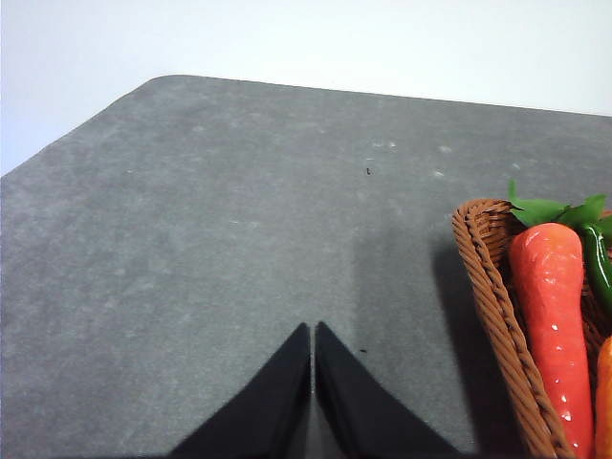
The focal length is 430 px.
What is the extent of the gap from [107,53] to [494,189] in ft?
2.079

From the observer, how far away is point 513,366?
193 millimetres

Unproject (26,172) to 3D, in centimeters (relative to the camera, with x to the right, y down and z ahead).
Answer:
(-28.5, -5.5, 42.5)

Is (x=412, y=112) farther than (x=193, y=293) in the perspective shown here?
Yes

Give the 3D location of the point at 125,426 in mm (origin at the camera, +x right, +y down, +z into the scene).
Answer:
(-98, 101, 222)

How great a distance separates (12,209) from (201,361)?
241mm

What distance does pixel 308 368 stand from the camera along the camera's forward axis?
103mm

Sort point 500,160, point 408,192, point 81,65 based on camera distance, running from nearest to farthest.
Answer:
point 408,192 < point 500,160 < point 81,65

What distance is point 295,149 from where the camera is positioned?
51.9 cm

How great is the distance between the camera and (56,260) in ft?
1.059

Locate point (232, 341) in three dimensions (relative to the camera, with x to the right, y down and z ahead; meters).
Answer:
(-0.054, 0.071, 0.272)

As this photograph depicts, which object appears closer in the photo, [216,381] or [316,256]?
[216,381]

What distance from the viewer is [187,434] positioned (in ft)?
0.727

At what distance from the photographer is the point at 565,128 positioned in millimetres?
649

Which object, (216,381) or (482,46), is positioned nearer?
(216,381)

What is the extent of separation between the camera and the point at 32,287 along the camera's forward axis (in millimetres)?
298

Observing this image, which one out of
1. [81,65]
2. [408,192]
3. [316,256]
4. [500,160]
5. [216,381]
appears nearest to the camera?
[216,381]

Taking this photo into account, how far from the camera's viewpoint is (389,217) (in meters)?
0.408

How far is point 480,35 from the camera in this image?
0.658 metres

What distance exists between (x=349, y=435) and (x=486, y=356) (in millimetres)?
232

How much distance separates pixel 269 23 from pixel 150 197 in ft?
1.312

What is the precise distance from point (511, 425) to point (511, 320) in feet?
0.229

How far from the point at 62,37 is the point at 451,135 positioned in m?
0.632
